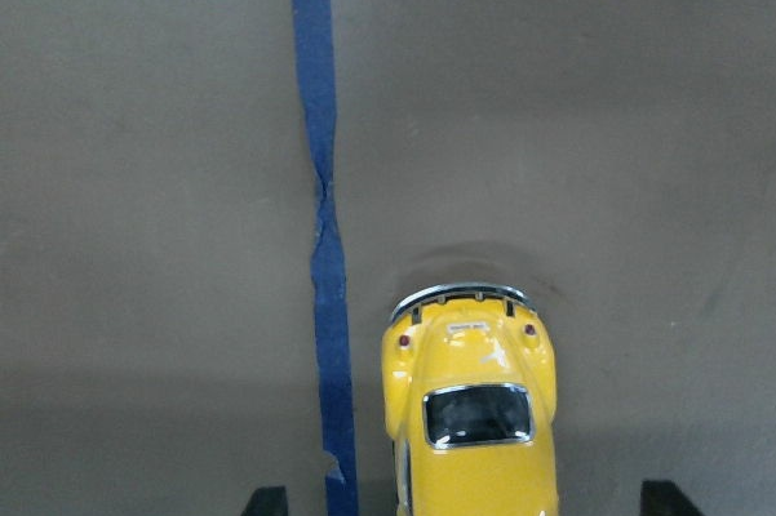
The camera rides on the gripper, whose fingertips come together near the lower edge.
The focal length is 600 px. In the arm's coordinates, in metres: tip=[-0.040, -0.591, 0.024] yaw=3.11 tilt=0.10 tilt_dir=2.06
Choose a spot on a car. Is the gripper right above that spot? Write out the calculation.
Car: at (469, 374)
Spot straight below the gripper: (459, 499)
Error right in the picture ≈ 0.002 m
Error up in the picture ≈ 0.036 m
Picture right, in the arm's axes = (cos(yaw), sin(yaw)) = (cos(3.11), sin(3.11)) = (-1.000, 0.032)
Picture up, in the arm's axes = (-sin(yaw), cos(yaw)) = (-0.032, -1.000)
Move = error right × picture right + error up × picture up = 0.002 × (-1.000, 0.032) + 0.036 × (-0.032, -1.000) = (-0.003, -0.036) m
New position = tip + move = (-0.040, -0.591) + (-0.003, -0.036) = (-0.043, -0.627) m
Length of the move = √((-0.003)² + (-0.036)²) = 0.036 m
Lined up (within 0.02 m)? 0.036 ≥ 0.02, so no
